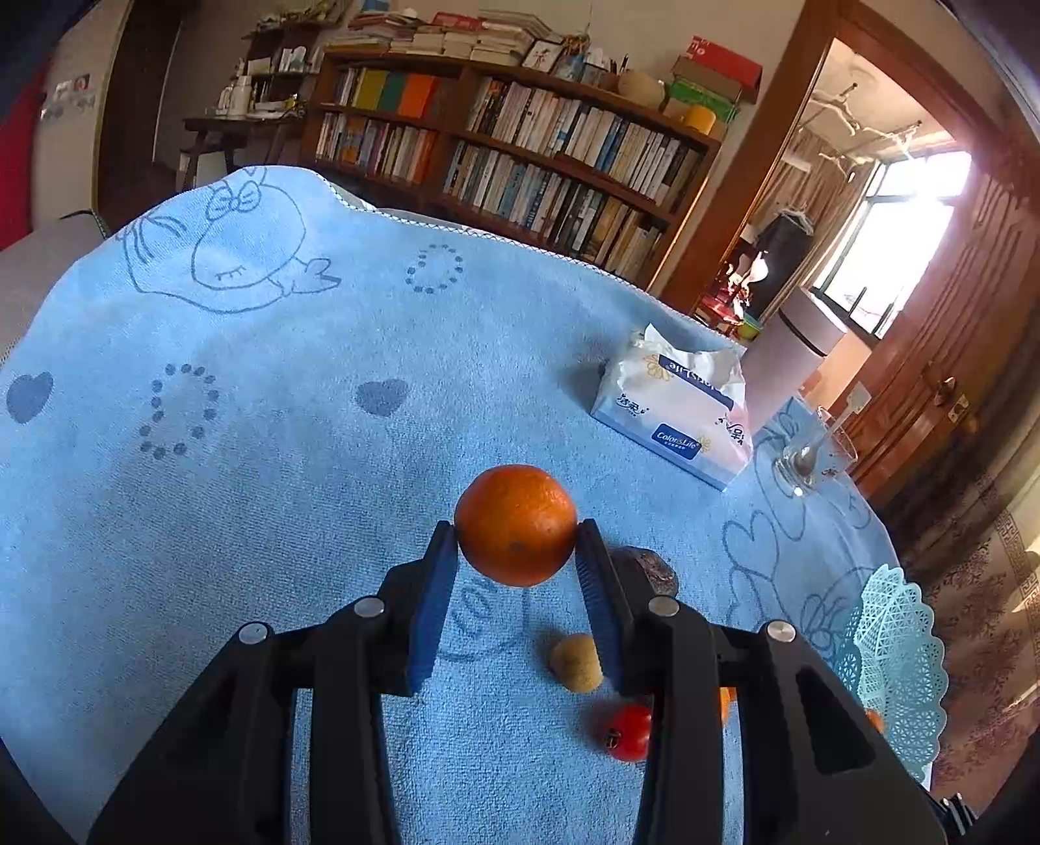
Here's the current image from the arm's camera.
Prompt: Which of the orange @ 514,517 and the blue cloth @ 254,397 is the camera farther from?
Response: the blue cloth

